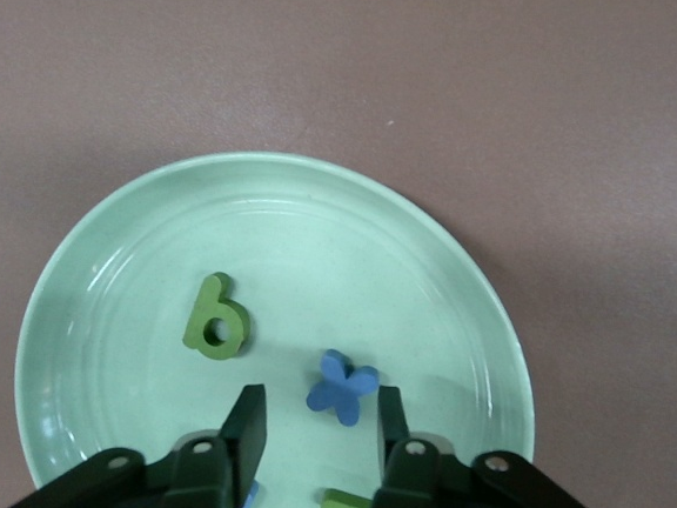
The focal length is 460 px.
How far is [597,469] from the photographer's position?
7.05 inches

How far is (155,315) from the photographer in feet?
0.64

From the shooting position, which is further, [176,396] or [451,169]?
[176,396]

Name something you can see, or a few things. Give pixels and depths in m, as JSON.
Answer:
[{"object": "green plate", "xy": [122, 228], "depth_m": 0.180}]

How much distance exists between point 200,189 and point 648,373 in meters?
0.19

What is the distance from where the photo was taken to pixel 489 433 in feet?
0.55

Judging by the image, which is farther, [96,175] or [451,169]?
[96,175]

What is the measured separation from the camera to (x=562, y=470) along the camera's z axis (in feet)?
0.59

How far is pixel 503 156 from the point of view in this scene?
0.17 metres

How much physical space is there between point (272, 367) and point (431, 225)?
0.09 meters

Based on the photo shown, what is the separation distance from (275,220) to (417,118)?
2.68 inches

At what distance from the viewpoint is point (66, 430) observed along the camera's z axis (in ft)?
0.64

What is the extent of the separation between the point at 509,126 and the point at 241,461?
0.15 m

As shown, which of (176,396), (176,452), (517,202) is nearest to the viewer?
(176,452)

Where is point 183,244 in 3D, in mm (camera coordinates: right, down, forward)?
(-63, -4, 188)

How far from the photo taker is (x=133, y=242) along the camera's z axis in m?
0.19

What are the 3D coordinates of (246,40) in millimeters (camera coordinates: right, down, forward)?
(-37, -85, 182)

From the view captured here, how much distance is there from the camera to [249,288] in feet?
0.62
